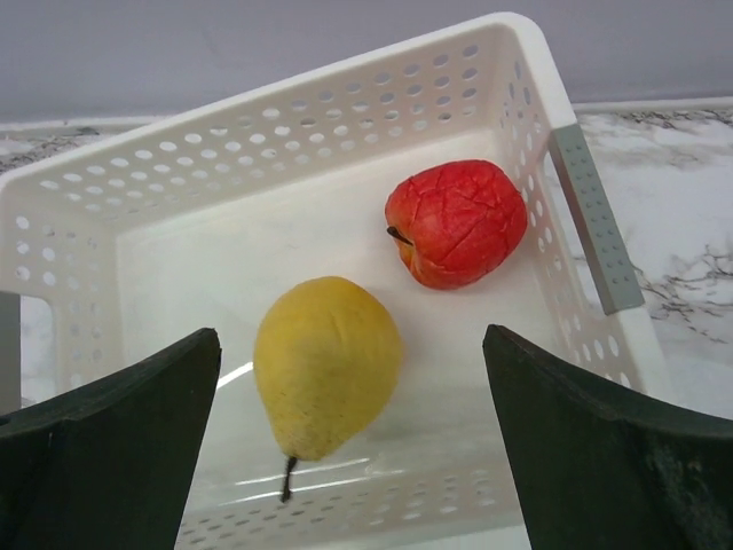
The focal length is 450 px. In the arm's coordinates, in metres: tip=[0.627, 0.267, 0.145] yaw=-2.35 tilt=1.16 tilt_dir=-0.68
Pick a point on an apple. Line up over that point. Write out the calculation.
Apple: pixel (457, 224)
Spot straight below the gripper: (389, 358)
Offset right in the image ≈ 0.037 m
Offset up in the image ≈ 0.059 m
Image right, in the arm's axes = (cos(yaw), sin(yaw)) = (cos(-2.35), sin(-2.35)) = (-0.703, -0.711)
Image up, in the arm's axes = (-sin(yaw), cos(yaw)) = (0.711, -0.703)
Move = offset right · image right + offset up · image up = 0.037 · (-0.703, -0.711) + 0.059 · (0.711, -0.703) = (0.016, -0.068) m
Goal = tip + move = (0.627, 0.267) + (0.016, -0.068) = (0.643, 0.199) m
Length of the move = √(0.016² + (-0.068)²) = 0.070 m
Lined up before the move (within 0.02 m)? 0.070 ≥ 0.02, so no
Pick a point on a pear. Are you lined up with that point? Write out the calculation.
Pear: pixel (325, 361)
Spot straight below the gripper: (389, 358)
Offset right in the image ≈ -0.025 m
Offset up in the image ≈ -0.003 m
Image right, in the arm's axes = (cos(yaw), sin(yaw)) = (cos(-2.35), sin(-2.35)) = (-0.703, -0.711)
Image up, in the arm's axes = (-sin(yaw), cos(yaw)) = (0.711, -0.703)
Move = offset right · image right + offset up · image up = -0.025 · (-0.703, -0.711) + (-0.003) · (0.711, -0.703) = (0.015, 0.020) m
Goal = tip + move = (0.627, 0.267) + (0.015, 0.020) = (0.642, 0.287) m
Length of the move = √(0.015² + 0.020²) = 0.025 m
Lined up (within 0.02 m)? 0.025 ≥ 0.02, so no
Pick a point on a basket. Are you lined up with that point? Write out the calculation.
Basket: pixel (540, 103)
Spot straight below the gripper: (389, 358)
Offset right in the image ≈ 0.076 m
Offset up in the image ≈ 0.103 m
Image right, in the arm's axes = (cos(yaw), sin(yaw)) = (cos(-2.35), sin(-2.35)) = (-0.703, -0.711)
Image up, in the arm's axes = (-sin(yaw), cos(yaw)) = (0.711, -0.703)
Move = offset right · image right + offset up · image up = 0.076 · (-0.703, -0.711) + 0.103 · (0.711, -0.703) = (0.020, -0.126) m
Goal = tip + move = (0.627, 0.267) + (0.020, -0.126) = (0.647, 0.141) m
Length of the move = √(0.020² + (-0.126)²) = 0.128 m
Lined up (within 0.02 m)? 0.128 ≥ 0.02, so no
